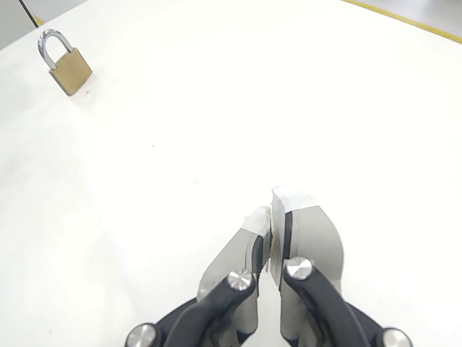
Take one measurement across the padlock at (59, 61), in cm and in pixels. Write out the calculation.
Real size ≈ 4.1 cm
Endpoints: (48, 70), (77, 48)
Apparent size = sqrt((77 - 48)^2 + (70 - 48)^2) = 36 px
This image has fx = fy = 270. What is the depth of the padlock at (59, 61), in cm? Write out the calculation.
Depth = focal length * real size / apparent size = 270 * 4.1 / 36 = 30.8 cm
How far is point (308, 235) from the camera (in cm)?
9.5
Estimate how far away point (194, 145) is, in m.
0.25
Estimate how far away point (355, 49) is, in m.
0.32
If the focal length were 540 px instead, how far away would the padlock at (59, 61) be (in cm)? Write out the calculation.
Depth = focal length * real size / apparent size = 540 * 4.1 / 36 = 61.5 cm
